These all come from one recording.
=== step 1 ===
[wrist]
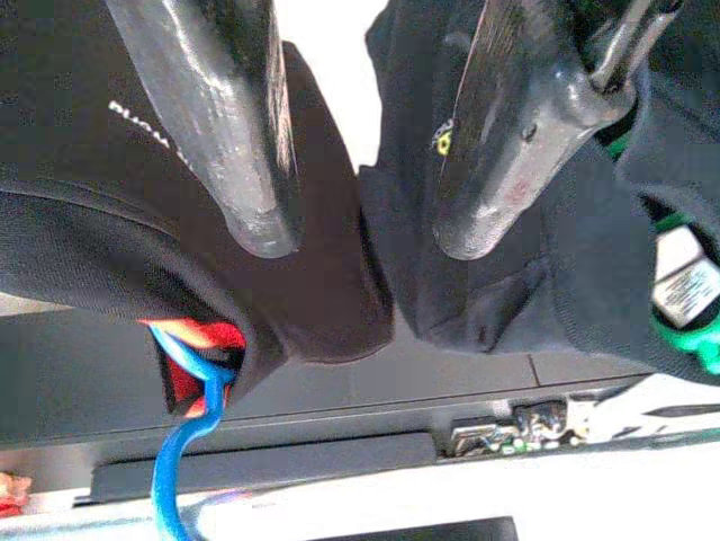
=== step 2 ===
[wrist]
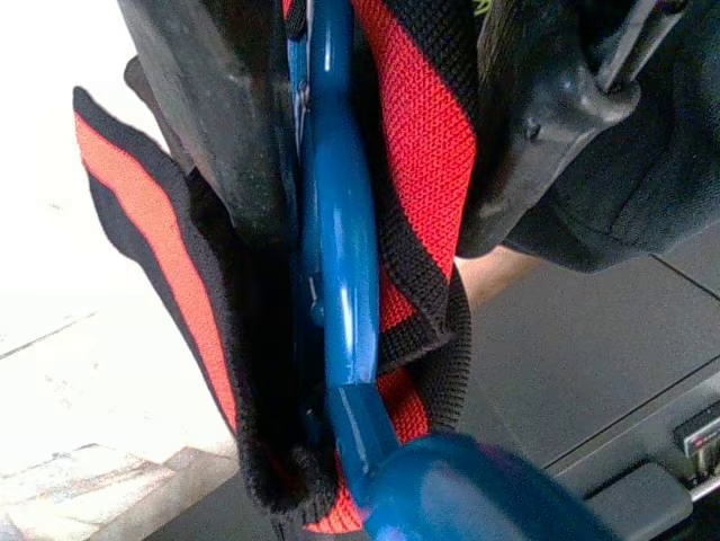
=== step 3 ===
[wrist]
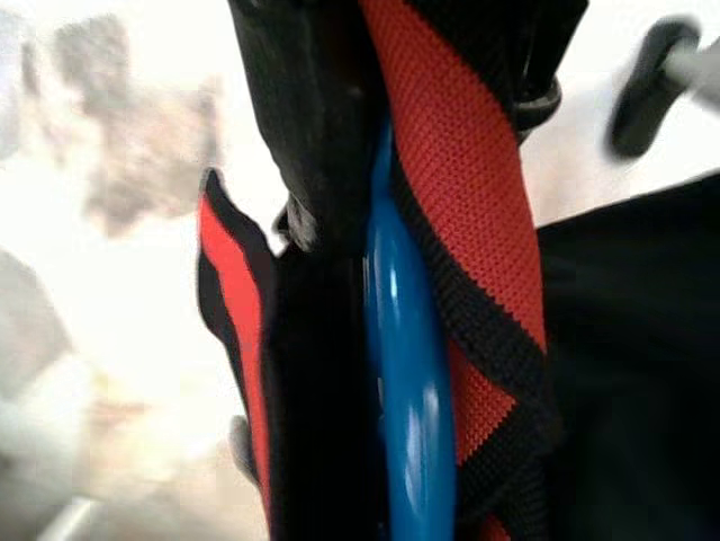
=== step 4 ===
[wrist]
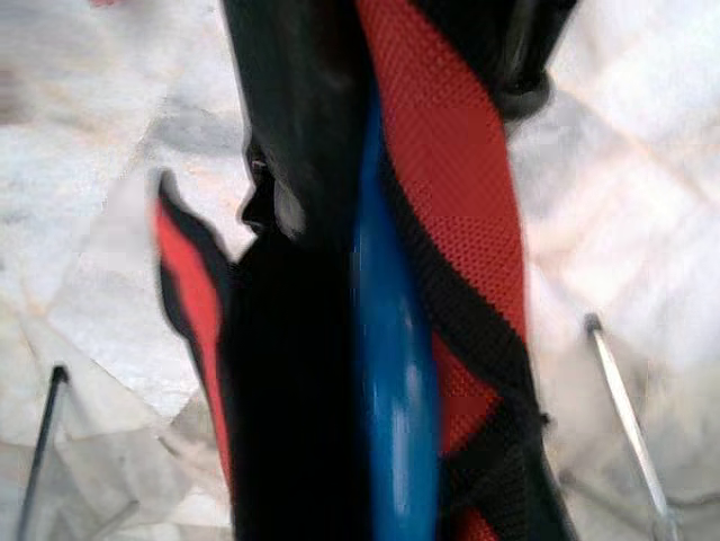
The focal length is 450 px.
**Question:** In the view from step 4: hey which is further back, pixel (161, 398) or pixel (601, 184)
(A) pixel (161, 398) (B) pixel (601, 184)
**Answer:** A

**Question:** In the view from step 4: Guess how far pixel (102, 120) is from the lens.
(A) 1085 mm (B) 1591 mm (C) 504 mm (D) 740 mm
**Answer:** D

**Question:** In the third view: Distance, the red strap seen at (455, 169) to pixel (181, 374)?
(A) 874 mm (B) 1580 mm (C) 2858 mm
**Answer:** A

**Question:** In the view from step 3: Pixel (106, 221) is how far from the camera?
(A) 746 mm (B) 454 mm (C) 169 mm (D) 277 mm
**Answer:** A

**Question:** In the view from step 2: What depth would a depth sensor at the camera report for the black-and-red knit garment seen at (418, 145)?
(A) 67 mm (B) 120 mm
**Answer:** A

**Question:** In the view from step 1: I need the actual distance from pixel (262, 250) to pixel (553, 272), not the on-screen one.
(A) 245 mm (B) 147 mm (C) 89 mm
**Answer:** B

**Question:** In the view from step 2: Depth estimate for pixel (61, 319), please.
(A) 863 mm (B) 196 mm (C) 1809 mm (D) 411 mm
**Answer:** A

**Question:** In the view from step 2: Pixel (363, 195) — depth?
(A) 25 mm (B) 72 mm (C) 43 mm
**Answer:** B

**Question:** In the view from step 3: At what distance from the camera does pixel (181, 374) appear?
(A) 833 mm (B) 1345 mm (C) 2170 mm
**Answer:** A

